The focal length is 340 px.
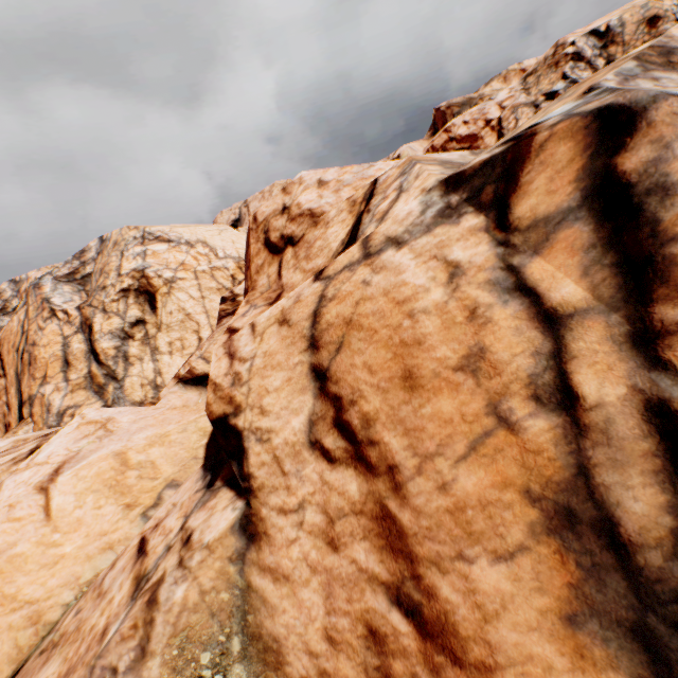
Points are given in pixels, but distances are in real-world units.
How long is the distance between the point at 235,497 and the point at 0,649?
4746 millimetres

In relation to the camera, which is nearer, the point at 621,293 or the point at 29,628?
the point at 621,293

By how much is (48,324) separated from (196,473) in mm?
19372

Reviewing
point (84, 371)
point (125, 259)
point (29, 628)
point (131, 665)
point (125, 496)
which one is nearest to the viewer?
point (131, 665)

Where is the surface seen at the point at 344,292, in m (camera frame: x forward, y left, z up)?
(4.66, -0.08, 0.63)

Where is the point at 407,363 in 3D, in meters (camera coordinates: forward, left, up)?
(3.83, -0.77, -0.28)

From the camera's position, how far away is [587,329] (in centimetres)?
297

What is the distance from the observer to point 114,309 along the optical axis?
18.7 meters

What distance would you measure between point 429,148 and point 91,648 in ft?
167

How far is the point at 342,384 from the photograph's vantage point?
4.36 meters

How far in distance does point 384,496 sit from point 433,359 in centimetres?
162

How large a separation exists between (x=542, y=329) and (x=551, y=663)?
2.69m

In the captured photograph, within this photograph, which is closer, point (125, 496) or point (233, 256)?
point (125, 496)

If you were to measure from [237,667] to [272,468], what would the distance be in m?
2.32

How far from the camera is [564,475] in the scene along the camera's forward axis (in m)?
2.78

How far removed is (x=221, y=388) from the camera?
18.1 ft

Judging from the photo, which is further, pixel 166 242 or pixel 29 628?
pixel 166 242

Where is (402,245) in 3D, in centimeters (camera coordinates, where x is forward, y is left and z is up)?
(442, -82, 122)

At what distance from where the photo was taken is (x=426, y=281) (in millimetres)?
4023

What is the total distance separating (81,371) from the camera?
723 inches

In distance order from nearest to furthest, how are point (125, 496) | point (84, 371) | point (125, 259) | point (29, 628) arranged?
point (29, 628) → point (125, 496) → point (84, 371) → point (125, 259)

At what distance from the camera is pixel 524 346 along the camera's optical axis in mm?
3186

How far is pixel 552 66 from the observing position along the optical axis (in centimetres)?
3675
